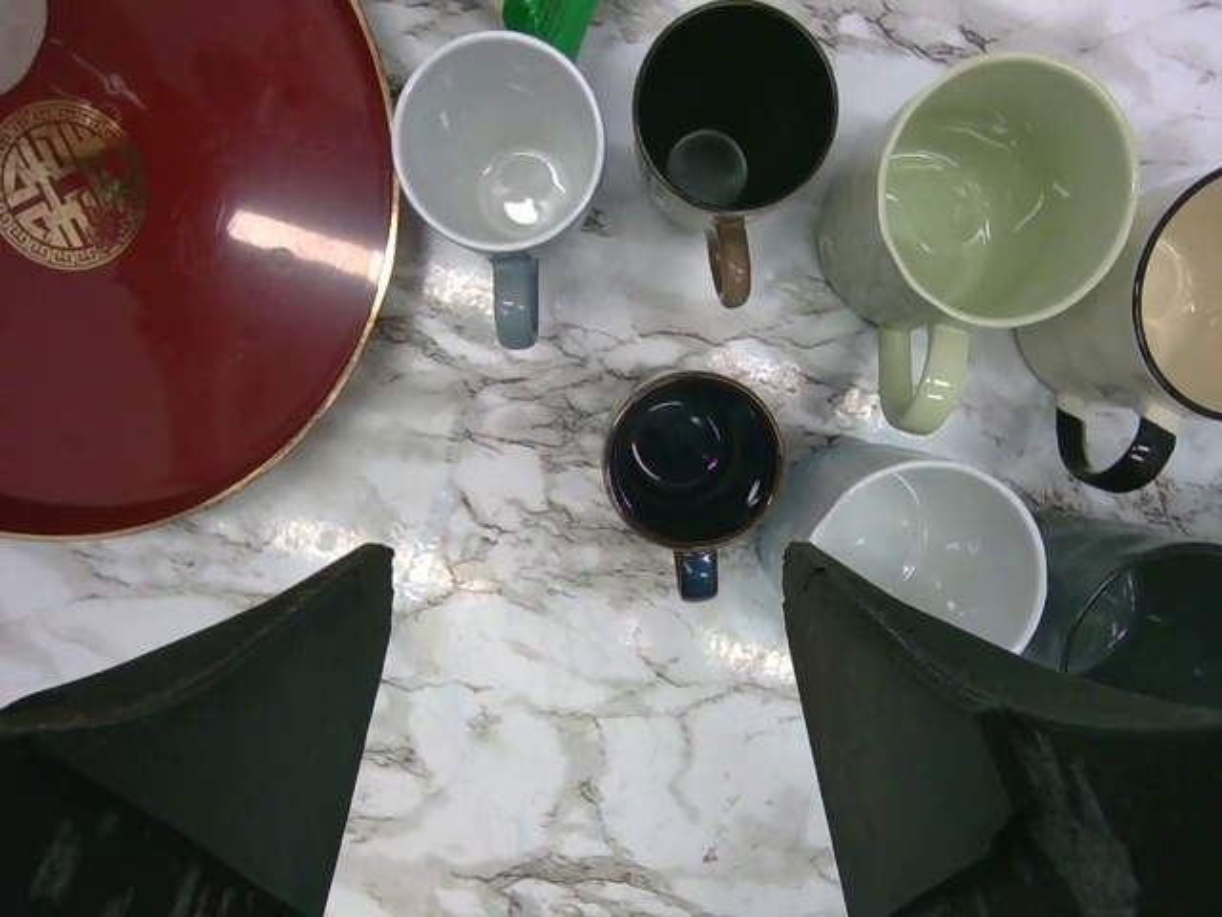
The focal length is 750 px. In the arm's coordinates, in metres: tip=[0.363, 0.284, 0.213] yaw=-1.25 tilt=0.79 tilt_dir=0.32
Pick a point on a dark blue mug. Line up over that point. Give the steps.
Dark blue mug: pixel (694, 457)
Spot straight below the gripper: (599, 472)
Gap right in the image: about 0.042 m
Gap up in the image: about 0.008 m
Image right, in the arm's axes = (cos(yaw), sin(yaw)) = (cos(-1.25), sin(-1.25)) = (0.315, -0.949)
Image up, in the arm's axes = (-sin(yaw), cos(yaw)) = (0.949, 0.315)
Move = gap right * image right + gap up * image up = 0.042 * (0.315, -0.949) + 0.008 * (0.949, 0.315) = (0.021, -0.037) m
Target = tip + move = (0.363, 0.284) + (0.021, -0.037) = (0.384, 0.247) m
Distance to move = sqrt(0.021^2 + (-0.037)^2) = 0.043 m
Lined up to begin with (within 0.02 m)? 0.043 >= 0.02, so no
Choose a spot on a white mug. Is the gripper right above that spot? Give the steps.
White mug: pixel (499, 142)
Spot straight below the gripper: (599, 472)
Gap right in the image: about -0.041 m
Gap up in the image: about 0.141 m
Image right, in the arm's axes = (cos(yaw), sin(yaw)) = (cos(-1.25), sin(-1.25)) = (0.315, -0.949)
Image up, in the arm's axes = (-sin(yaw), cos(yaw)) = (0.949, 0.315)
Move = gap right * image right + gap up * image up = -0.041 * (0.315, -0.949) + 0.141 * (0.949, 0.315) = (0.121, 0.083) m
Target = tip + move = (0.363, 0.284) + (0.121, 0.083) = (0.484, 0.367) m
Distance to move = sqrt(0.121^2 + 0.083^2) = 0.147 m
Lined up (within 0.02 m)? 0.147 >= 0.02, so no
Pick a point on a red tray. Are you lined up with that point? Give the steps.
Red tray: pixel (201, 199)
Spot straight below the gripper: (599, 472)
Gap right in the image: about -0.172 m
Gap up in the image: about 0.121 m
Image right, in the arm's axes = (cos(yaw), sin(yaw)) = (cos(-1.25), sin(-1.25)) = (0.315, -0.949)
Image up, in the arm's axes = (-sin(yaw), cos(yaw)) = (0.949, 0.315)
Move = gap right * image right + gap up * image up = -0.172 * (0.315, -0.949) + 0.121 * (0.949, 0.315) = (0.061, 0.201) m
Target = tip + move = (0.363, 0.284) + (0.061, 0.201) = (0.424, 0.485) m
Distance to move = sqrt(0.061^2 + 0.201^2) = 0.210 m
Lined up (within 0.02 m)? 0.210 >= 0.02, so no
